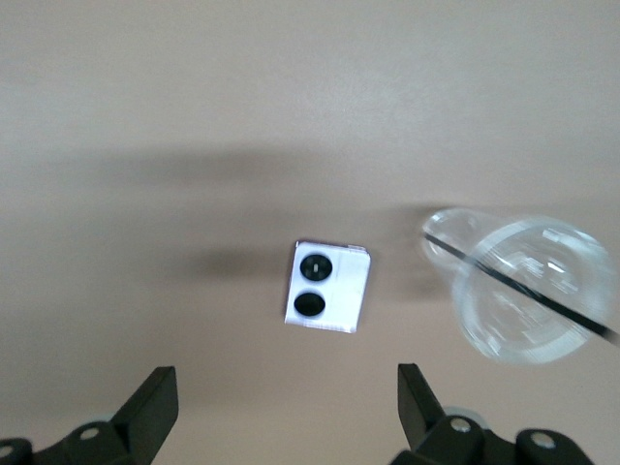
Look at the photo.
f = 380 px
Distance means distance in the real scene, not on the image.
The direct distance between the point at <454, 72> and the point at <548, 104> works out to 3.6 inches.
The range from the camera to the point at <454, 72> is 13.0 inches.
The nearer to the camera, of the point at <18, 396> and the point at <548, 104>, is the point at <548, 104>.
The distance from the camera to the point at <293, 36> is 12.7 inches.
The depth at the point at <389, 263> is 15.0 inches.
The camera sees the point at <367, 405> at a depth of 16.7 inches.
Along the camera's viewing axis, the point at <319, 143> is 13.7 inches out.
